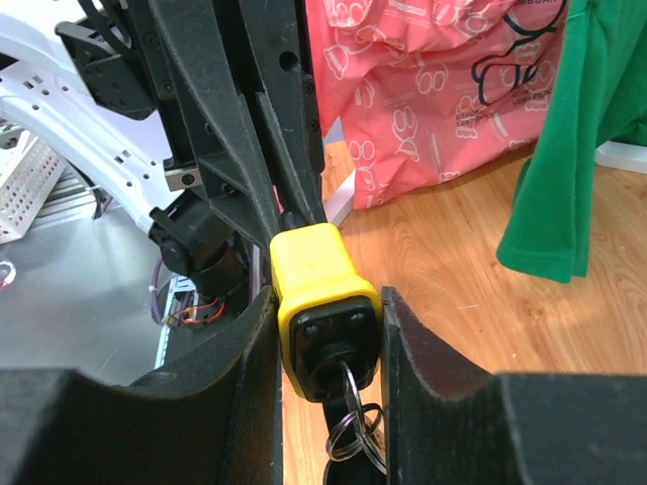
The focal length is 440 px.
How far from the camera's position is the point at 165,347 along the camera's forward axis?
537mm

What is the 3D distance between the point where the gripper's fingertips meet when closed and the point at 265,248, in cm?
3.8

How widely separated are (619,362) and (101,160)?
532 millimetres

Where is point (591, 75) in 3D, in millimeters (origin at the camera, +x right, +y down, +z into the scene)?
(158, -99, 244)

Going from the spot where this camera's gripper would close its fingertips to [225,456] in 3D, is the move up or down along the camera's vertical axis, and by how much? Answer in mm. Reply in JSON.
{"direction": "down", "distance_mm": 18}

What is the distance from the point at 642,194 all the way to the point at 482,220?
0.189 metres

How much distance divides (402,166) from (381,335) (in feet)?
1.466

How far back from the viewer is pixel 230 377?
0.079m

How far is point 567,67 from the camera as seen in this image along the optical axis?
0.770ft

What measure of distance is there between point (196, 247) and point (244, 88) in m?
0.312

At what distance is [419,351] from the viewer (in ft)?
0.287

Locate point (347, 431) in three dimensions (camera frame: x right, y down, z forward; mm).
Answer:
(7, 55, 125)

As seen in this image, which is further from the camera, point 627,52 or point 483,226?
point 483,226

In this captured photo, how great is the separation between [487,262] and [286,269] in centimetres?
42.0

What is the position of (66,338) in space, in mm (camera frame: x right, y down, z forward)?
(-338, 127, 594)

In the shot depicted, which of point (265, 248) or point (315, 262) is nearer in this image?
point (315, 262)

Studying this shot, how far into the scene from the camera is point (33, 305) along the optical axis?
0.660 meters

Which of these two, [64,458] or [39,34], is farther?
[39,34]

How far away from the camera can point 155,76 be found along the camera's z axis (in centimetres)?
18.0

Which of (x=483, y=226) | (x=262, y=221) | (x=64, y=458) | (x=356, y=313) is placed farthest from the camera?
(x=483, y=226)

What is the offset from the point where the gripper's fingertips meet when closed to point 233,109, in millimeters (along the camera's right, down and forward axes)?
(-37, -67, 12)

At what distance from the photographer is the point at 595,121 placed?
26.7 cm

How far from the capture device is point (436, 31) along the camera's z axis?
41.8 centimetres

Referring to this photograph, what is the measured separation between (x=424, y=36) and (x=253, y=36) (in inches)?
12.18

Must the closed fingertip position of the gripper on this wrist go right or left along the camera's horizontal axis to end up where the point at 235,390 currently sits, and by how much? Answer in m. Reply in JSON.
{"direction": "left", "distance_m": 0.021}

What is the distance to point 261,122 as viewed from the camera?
16.9 centimetres

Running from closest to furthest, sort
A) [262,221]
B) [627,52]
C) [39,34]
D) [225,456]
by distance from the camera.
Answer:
[225,456] → [262,221] → [39,34] → [627,52]
